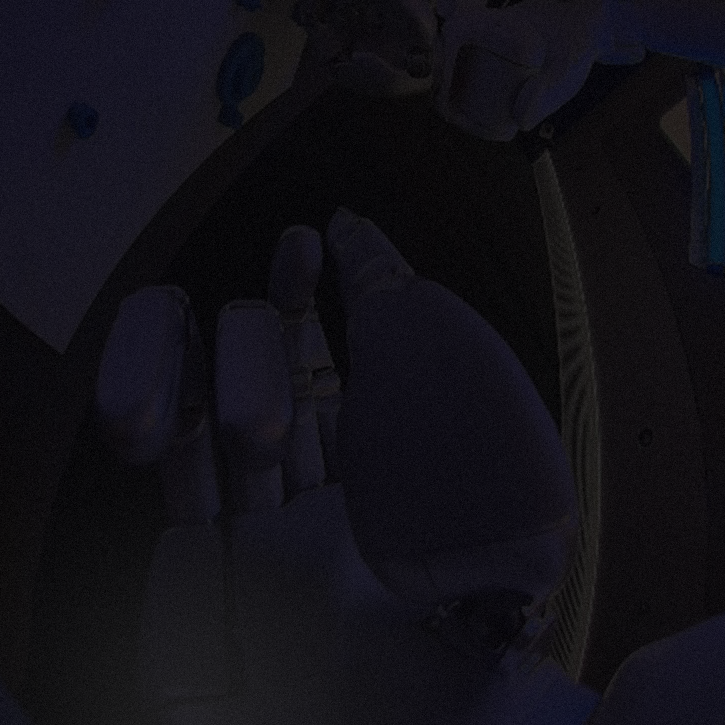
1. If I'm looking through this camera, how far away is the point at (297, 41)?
0.23 m
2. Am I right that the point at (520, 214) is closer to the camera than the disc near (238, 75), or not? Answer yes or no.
No
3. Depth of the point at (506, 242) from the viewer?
1.34 m
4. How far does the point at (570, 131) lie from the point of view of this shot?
1.99 m
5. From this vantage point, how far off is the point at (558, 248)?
1.69 m
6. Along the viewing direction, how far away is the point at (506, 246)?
1.33 m
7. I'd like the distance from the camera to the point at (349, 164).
0.80 m
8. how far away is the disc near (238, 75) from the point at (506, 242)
1.52 m
